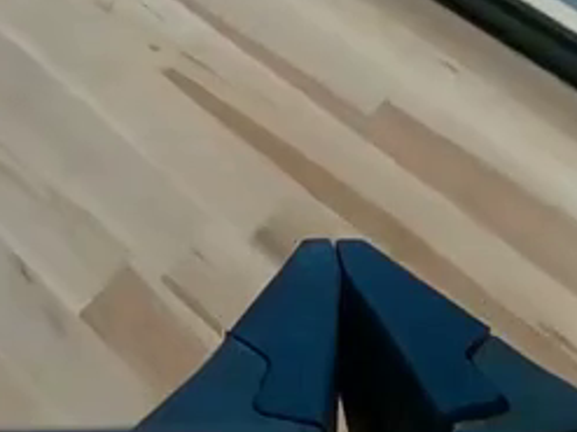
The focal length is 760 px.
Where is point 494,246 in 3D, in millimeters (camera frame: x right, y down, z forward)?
(107, 15, 402)

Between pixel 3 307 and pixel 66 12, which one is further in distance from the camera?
pixel 66 12

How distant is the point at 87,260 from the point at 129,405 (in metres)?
0.083

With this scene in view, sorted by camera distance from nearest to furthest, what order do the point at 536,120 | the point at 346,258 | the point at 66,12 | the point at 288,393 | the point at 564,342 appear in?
the point at 288,393 < the point at 346,258 < the point at 564,342 < the point at 536,120 < the point at 66,12

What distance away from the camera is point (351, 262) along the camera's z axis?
0.096 metres

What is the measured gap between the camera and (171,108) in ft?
1.473

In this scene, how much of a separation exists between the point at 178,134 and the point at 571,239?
224mm

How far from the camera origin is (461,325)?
7.9cm

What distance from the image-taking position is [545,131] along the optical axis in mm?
418

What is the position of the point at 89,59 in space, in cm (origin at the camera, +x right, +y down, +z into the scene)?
(-12.4, -9.8, 46.6)

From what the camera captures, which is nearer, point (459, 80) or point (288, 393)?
point (288, 393)

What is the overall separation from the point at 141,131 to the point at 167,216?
0.056 meters

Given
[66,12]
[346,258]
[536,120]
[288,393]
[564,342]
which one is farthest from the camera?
[66,12]

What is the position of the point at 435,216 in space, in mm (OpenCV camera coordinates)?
(79, -1, 411)

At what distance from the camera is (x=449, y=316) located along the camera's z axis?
0.265 ft

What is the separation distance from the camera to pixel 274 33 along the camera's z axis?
0.457 metres

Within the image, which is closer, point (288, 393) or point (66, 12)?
point (288, 393)

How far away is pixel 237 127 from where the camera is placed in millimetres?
440

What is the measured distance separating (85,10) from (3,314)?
0.643 ft

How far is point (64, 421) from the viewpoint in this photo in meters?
0.400

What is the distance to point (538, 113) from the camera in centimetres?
42.1

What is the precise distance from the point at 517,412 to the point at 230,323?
349 millimetres

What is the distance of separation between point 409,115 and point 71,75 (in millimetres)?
209
